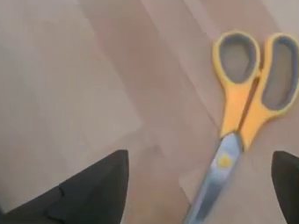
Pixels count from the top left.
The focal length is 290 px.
Question: left/right distance from the fingertips to the yellow-handled scissors @ [243, 129]
I need it in millimetres.
Answer: right 39 millimetres

Question: I need the approach-axis distance from the fingertips to the yellow-handled scissors @ [243, 129]. I need it in millimetres.
Answer: about 107 millimetres

